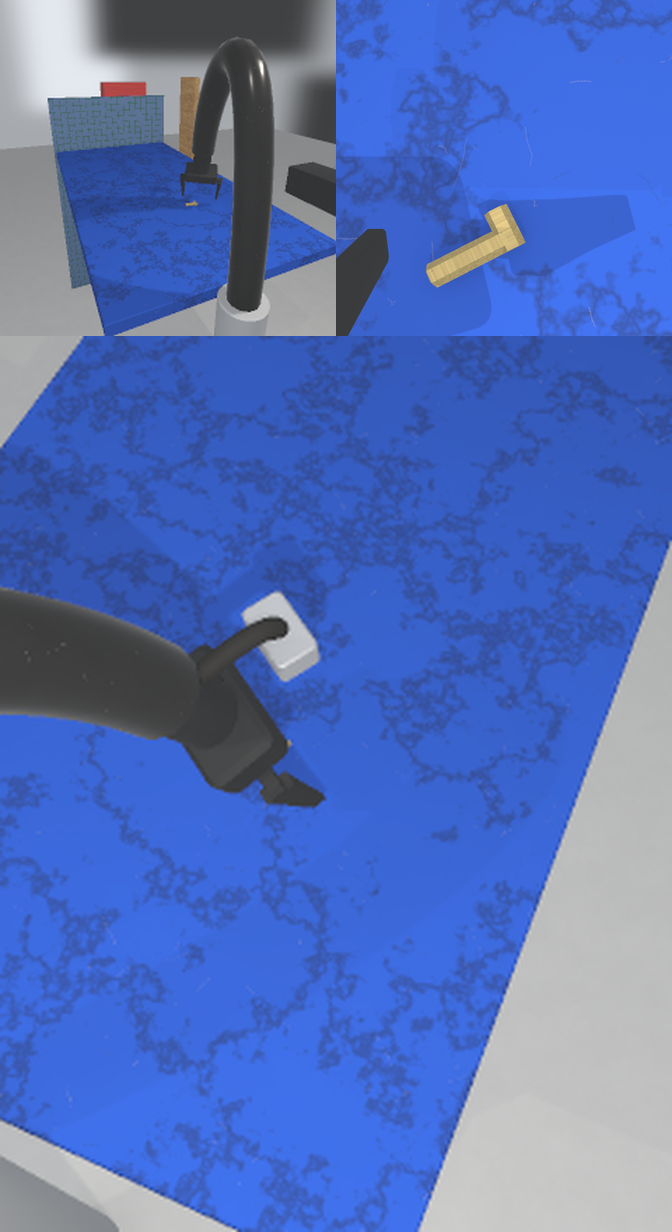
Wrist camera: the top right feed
Please report the distance between the lens and the hex key at 478,248. (Unit: m) Answer in JSON.
Answer: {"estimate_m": 0.167}
What's the distance between the hex key at 478,248 and pixel 638,302, in m? Answer in JSON.
Answer: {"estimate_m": 0.063}
Looking at this photo, what's the depth of pixel 567,100, in m? Answer in JSON.
Answer: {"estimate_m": 0.181}
Distance of pixel 612,196 relative to pixel 567,100, in m? Answer in JSON.
Answer: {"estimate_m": 0.043}
depth from camera for pixel 502,45
(Unit: m) Answer in JSON.
Answer: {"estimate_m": 0.188}
Estimate how far from the lens pixel 612,196 is. (Unit: m) Answer in JSON.
Answer: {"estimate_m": 0.173}
Between pixel 502,45 and pixel 448,224, how far is it, in m? Answer in JSON.
Answer: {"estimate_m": 0.078}
Give an estimate of the distance between pixel 478,2 and pixel 443,115. (Unit: m) Answer in JSON.
Answer: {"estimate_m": 0.052}
